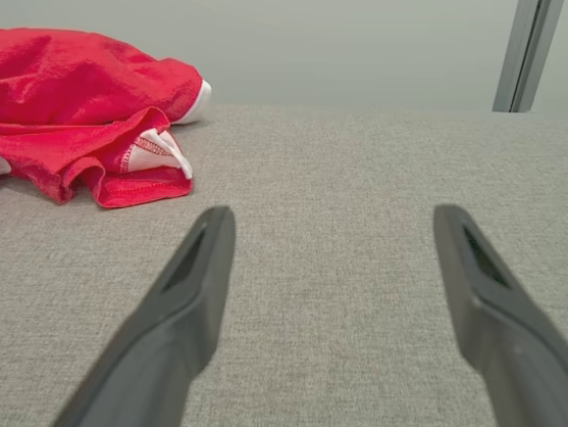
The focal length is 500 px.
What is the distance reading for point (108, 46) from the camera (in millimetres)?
381

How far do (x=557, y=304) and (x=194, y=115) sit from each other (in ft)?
0.970

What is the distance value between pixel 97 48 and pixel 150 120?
0.227 feet

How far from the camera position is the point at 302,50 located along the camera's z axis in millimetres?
714

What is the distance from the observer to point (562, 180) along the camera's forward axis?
1.095 ft

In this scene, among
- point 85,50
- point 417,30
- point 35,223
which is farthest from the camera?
point 417,30

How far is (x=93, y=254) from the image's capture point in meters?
0.287

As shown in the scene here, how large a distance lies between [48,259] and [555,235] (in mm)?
281

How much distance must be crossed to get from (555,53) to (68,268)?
0.710 m

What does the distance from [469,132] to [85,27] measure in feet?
1.859

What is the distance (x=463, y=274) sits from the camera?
83mm

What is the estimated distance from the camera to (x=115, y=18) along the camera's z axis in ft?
2.318

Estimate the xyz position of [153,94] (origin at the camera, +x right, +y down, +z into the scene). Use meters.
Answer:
(-0.096, -0.088, 0.384)

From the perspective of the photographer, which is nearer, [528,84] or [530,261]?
[530,261]

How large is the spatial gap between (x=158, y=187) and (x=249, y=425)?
171mm

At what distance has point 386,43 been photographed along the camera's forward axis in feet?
2.290

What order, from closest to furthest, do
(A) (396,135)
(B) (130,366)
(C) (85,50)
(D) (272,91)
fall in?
(B) (130,366)
(C) (85,50)
(A) (396,135)
(D) (272,91)

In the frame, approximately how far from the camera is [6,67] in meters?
0.355

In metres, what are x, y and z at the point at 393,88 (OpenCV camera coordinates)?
(0.164, -0.187, 0.739)

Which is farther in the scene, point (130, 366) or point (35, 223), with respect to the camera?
point (35, 223)

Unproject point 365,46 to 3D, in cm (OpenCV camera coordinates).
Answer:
(11.7, -23.9, 70.2)

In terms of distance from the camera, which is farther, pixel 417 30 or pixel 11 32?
pixel 417 30

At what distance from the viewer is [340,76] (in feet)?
2.406
